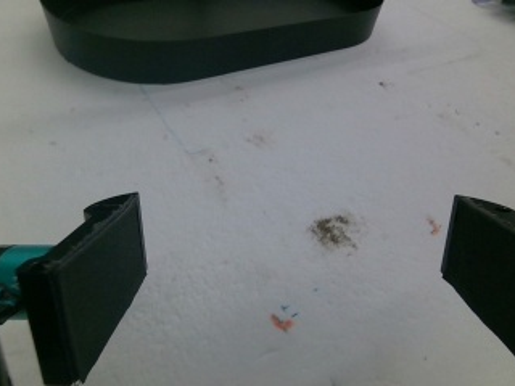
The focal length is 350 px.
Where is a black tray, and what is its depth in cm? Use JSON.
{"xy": [123, 45], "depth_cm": 21.4}
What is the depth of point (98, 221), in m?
0.08
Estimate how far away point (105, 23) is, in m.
0.28
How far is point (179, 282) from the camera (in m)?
0.15
